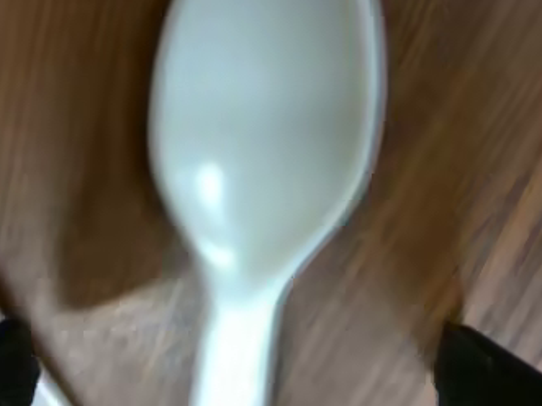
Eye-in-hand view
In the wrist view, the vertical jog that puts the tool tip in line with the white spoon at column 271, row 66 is 0.05 m up.
